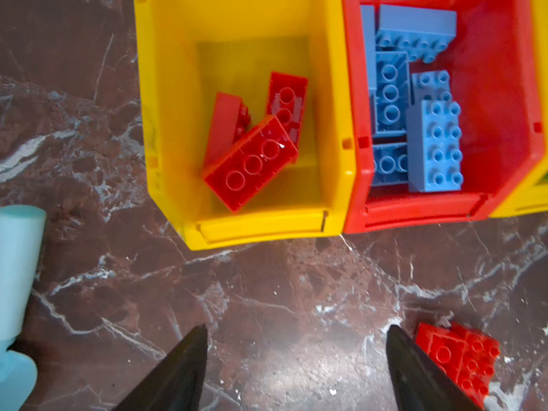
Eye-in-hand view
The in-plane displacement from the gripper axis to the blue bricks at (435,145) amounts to 10 cm right and 5 cm up.
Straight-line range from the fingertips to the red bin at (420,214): 14 cm.
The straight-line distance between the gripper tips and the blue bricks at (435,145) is 16 cm.
